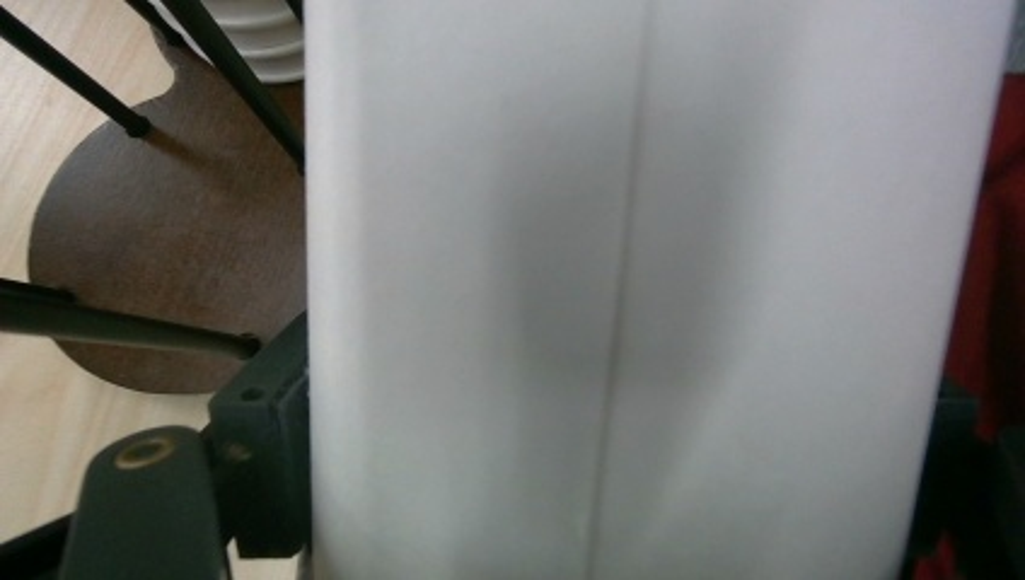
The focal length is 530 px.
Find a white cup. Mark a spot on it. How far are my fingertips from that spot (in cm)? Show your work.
Where the fingertips would meet: at (560, 320), depth ≈ 11.2 cm
White cup: at (653, 291), depth ≈ 5.5 cm
Forward = object depth − fingertip depth = 5.5 − 11.2 = -5.7 cm
Right of the fingertips ≈ 0.4 cm
Down from the fingertips ≈ -0.6 cm
Distance = √(forward² + right² + down²) = √((-5.7)² + 0.4² + (-0.6)²) = 5.7 cm
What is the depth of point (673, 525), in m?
0.061
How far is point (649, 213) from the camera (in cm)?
5.4
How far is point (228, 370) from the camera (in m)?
0.165
